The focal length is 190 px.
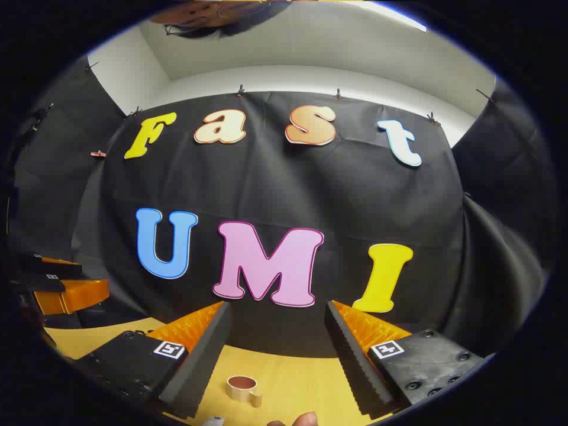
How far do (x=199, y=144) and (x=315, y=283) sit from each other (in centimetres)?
77.4

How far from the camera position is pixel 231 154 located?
0.70 meters

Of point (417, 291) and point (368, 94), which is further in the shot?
point (368, 94)

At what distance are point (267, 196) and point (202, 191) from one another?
0.26 m

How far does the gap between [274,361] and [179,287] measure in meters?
0.53

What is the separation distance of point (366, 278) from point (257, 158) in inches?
25.24

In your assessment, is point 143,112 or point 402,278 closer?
point 402,278

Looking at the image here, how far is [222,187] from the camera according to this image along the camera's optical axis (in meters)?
0.68

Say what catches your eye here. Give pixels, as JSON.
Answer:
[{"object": "cup", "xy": [243, 389]}]

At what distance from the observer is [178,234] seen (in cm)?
64.8

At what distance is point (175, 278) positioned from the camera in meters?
0.64

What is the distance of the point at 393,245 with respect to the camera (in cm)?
59.3

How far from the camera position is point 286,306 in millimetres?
594

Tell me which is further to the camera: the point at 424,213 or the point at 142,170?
the point at 142,170

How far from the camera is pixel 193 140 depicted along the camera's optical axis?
72.4 cm

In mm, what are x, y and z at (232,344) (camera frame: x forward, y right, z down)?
(607, -216, 635)

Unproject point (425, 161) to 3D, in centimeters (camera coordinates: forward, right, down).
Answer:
(64.2, 62.2, -25.9)

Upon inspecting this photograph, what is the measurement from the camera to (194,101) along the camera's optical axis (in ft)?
2.53
